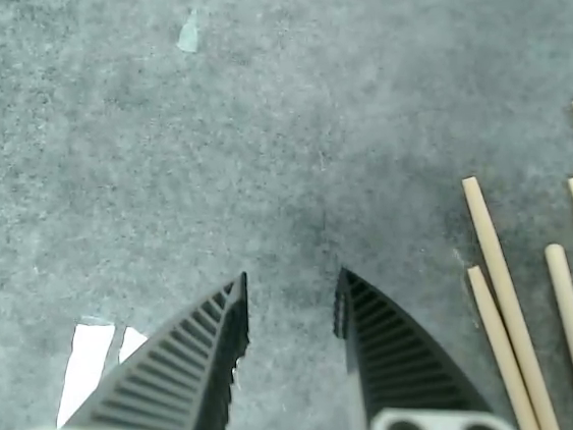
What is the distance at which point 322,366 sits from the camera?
0.166m

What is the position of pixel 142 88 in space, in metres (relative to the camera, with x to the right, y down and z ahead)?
(-0.053, -0.047, 0.170)

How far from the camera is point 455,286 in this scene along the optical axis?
16.4cm

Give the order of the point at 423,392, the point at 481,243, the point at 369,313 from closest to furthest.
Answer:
1. the point at 423,392
2. the point at 369,313
3. the point at 481,243

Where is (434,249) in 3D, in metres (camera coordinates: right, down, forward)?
(0.053, 0.012, 0.164)

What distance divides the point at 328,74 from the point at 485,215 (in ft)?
0.245

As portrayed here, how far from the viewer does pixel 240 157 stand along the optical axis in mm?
168

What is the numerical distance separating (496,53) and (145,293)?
153mm

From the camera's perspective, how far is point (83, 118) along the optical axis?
171mm

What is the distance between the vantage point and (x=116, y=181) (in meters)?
0.170

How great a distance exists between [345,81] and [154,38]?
0.073 metres

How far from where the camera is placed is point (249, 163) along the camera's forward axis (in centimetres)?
16.8

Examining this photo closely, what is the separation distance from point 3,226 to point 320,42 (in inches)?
5.37

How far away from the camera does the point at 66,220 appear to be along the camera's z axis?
0.171m

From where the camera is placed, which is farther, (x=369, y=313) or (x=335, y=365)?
(x=335, y=365)

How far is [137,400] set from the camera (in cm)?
8.3

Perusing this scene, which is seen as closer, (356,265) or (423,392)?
(423,392)

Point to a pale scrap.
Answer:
(190, 31)
